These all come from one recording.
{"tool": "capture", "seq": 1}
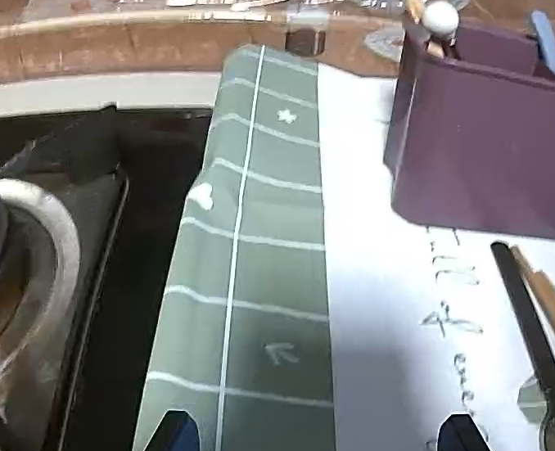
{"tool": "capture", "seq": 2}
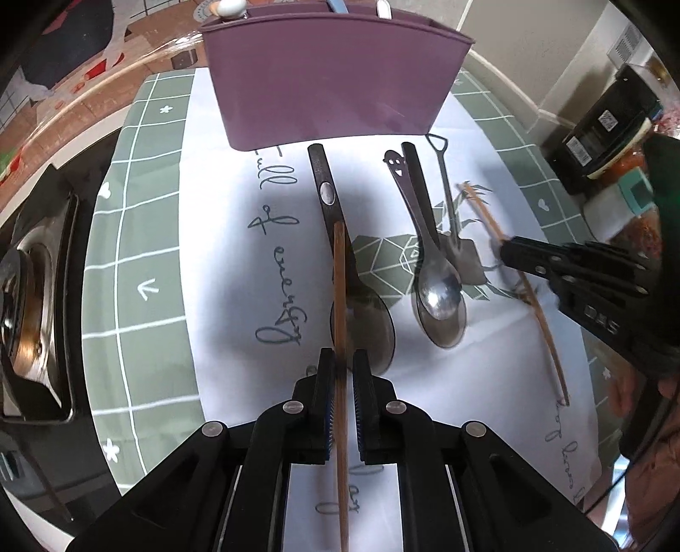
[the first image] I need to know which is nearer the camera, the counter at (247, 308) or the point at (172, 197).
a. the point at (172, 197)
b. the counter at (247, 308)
b.
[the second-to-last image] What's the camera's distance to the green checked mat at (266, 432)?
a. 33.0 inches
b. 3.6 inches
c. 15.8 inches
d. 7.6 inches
d.
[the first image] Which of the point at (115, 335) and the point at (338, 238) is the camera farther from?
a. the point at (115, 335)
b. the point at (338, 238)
b.
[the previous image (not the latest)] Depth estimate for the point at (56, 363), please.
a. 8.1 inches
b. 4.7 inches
a.
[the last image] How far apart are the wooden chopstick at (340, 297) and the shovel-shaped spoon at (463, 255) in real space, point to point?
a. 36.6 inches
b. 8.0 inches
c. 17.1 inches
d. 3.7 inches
d.
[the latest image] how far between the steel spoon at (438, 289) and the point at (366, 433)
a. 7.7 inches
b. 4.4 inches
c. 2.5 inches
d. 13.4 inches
b.
